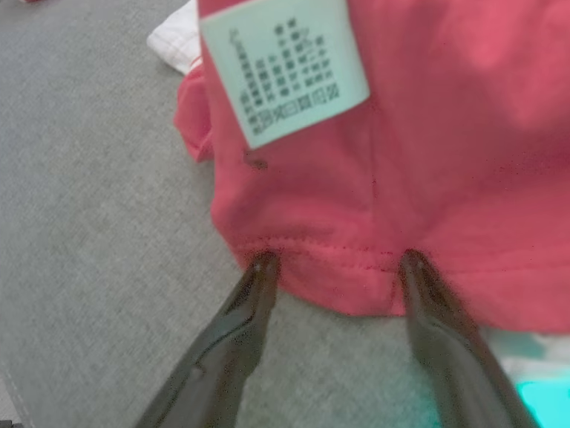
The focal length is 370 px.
Operator: Depth-wise, the care label @ column 286, row 56 or the surface at column 133, row 382: which comes first?
Robot: the care label @ column 286, row 56
Operator: Which object lies further away from the lens, the surface at column 295, row 9 or the surface at column 23, row 297?
Robot: the surface at column 23, row 297
Operator: Let me know the depth of the surface at column 358, row 82. Use mm.
Robot: roughly 79 mm
